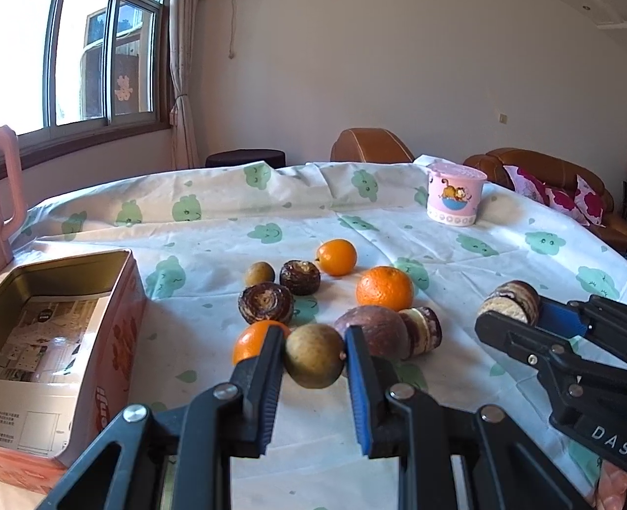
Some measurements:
Between the point at (347, 38) and the point at (476, 151), what's closest to the camera?
A: the point at (347, 38)
B: the point at (476, 151)
A
Compare the point at (254, 95) with the point at (412, 415): which one is closer to the camera?
A: the point at (412, 415)
B: the point at (254, 95)
A
whether the point at (391, 41) is farther from the viewer than the point at (540, 391)
A: No
B: Yes
B
Distance from the point at (308, 433) to the point at (391, 41)?
A: 6 feet
B: 9 feet
B
Distance from the point at (476, 151) to the point at (540, 391)?
A: 9 feet
B: 15 feet
C: 6 feet
D: 4 feet
A
The point at (308, 433): more than 1.1 feet from the lens or not?
A: Yes
B: No
B
